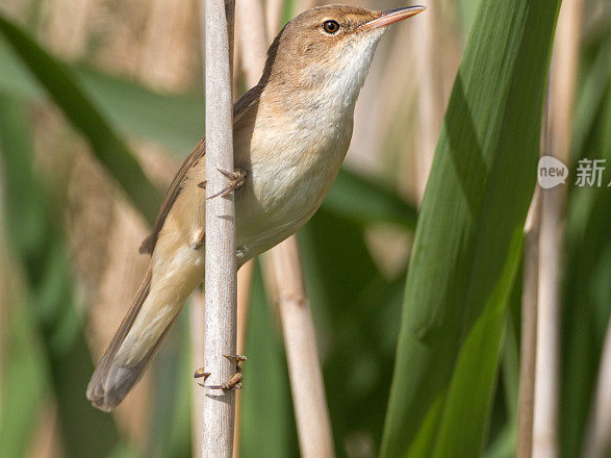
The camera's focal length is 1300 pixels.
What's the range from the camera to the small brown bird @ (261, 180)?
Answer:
0.312 m from the camera.
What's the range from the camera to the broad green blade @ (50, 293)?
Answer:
0.436 m from the camera.
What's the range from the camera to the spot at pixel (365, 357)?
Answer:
0.432 m from the camera.
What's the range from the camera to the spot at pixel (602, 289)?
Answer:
0.424 m from the camera.
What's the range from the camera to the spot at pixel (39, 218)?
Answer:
0.447 m from the camera.
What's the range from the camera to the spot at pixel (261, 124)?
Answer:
0.320 m from the camera.
